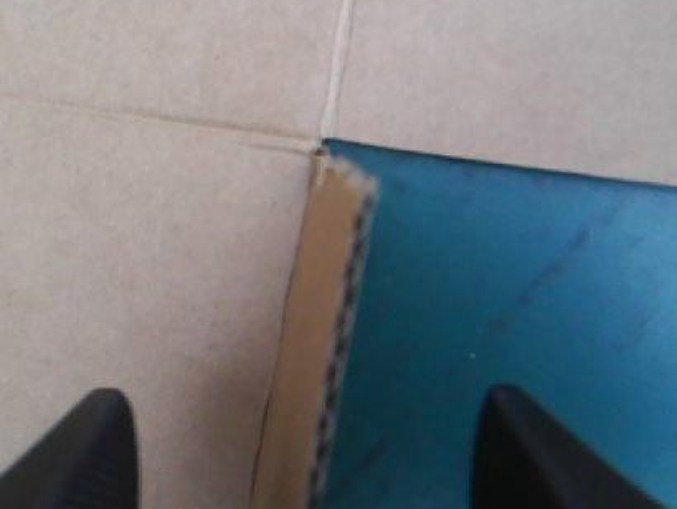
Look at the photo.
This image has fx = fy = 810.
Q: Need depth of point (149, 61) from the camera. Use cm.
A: Roughly 16.1 centimetres from the viewpoint.
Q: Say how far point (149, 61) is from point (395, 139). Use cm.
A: Somewhere around 5.2 centimetres.
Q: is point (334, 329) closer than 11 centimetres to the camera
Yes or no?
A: No.
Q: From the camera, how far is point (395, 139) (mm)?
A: 152 millimetres from the camera.
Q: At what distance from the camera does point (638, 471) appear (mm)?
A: The depth is 147 millimetres.
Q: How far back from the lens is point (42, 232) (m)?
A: Estimated at 0.168 metres.
